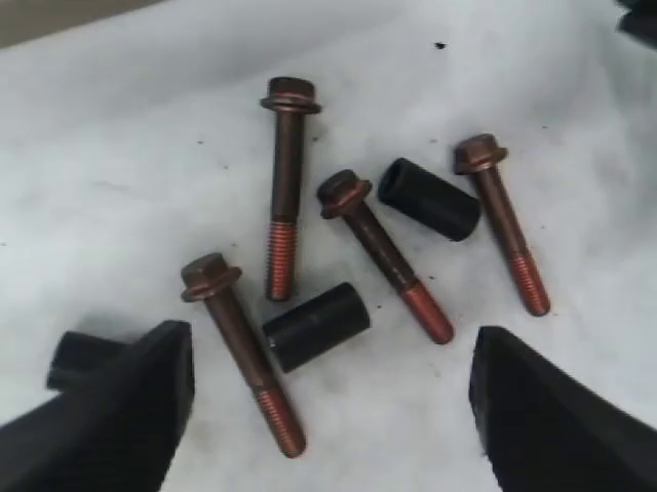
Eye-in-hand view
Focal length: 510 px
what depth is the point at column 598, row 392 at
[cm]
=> about 21 cm
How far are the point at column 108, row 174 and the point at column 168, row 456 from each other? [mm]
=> about 94 mm
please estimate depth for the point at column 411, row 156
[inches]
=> about 7 in
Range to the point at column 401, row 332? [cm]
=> about 19 cm
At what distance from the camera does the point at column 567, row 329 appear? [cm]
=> about 21 cm
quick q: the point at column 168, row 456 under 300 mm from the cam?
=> yes
